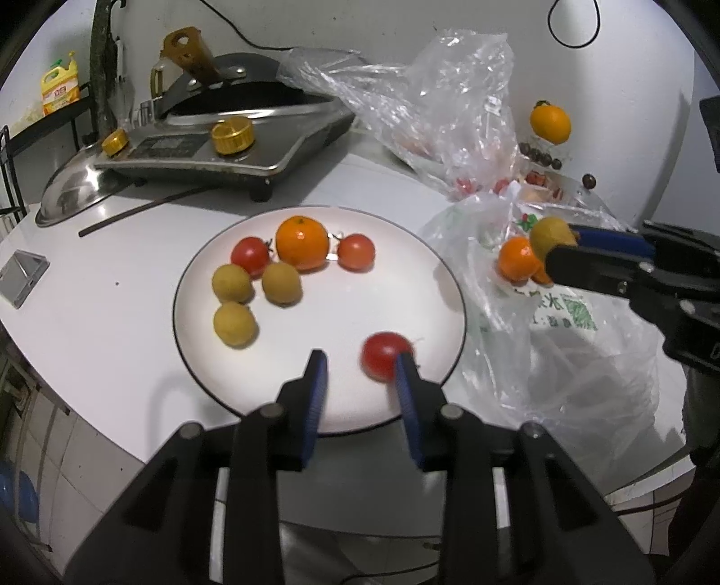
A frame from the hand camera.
Ranking the white plate located at (345, 398) and the orange located at (302, 241) by depth, the farther comes out as the orange.
In this image, the depth of the surface at (308, 102) is roughly 30 cm.
The range from the camera to the small red tomato located at (386, 361) is 13 cm.
Relative to the camera, the surface at (160, 302) sits at a depth of 17 cm.
The surface at (243, 182) is at a depth of 24 cm.
